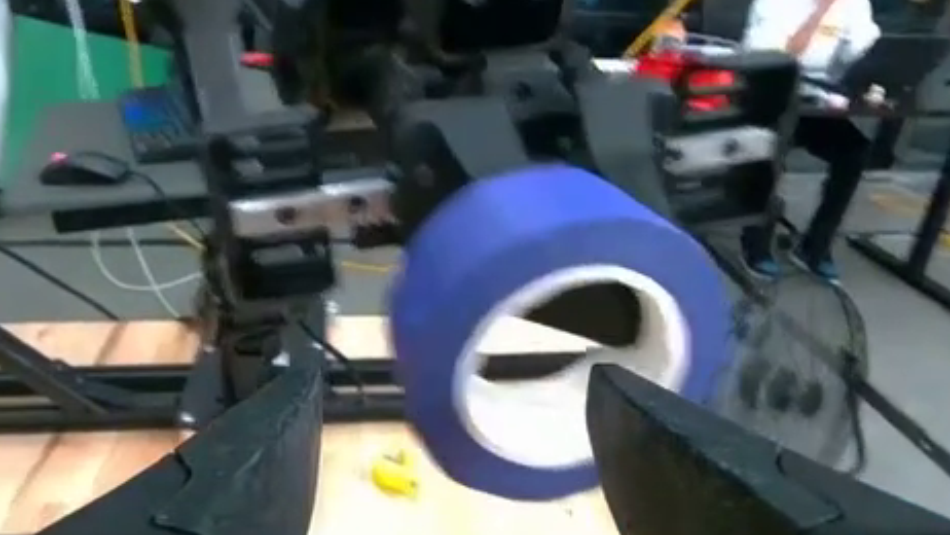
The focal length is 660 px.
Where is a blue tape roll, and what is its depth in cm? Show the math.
Location: (537, 233)
Opposite edges: (415, 429), (670, 223)
Size in the image = sqrt((670 - 415)^2 + (429 - 223)^2) = 328 px
Physical size ≈ 5.7 cm
Distance = focal length * physical size / size in the image = 660 * 5.7 / 328 = 11.5 cm
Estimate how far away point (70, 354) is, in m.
0.69
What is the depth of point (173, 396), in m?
0.59
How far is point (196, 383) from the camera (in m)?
0.60
